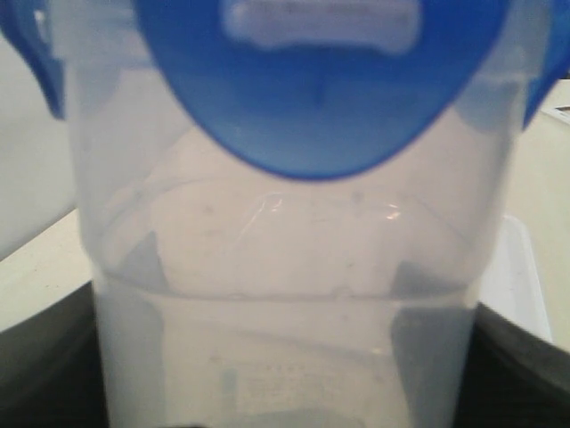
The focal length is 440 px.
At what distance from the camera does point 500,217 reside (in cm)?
41.4

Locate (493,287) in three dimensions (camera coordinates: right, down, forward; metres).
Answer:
(0.159, 0.071, 0.335)

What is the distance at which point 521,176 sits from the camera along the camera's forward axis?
0.488 meters

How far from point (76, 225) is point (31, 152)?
0.289 ft

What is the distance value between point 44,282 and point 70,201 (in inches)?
5.79

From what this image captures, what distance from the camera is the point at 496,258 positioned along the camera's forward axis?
36.6 centimetres

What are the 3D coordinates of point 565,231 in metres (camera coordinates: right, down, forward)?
(0.250, 0.033, 0.392)

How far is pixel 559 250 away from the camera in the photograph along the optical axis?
370mm

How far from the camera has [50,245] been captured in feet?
1.472

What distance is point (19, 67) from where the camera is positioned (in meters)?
0.441

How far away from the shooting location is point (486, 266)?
356mm

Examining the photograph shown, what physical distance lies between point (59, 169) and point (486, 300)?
451mm

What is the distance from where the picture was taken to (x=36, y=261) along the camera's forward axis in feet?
1.393

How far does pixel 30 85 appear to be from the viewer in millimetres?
455

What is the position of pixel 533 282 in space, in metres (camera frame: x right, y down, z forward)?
(0.189, 0.067, 0.336)
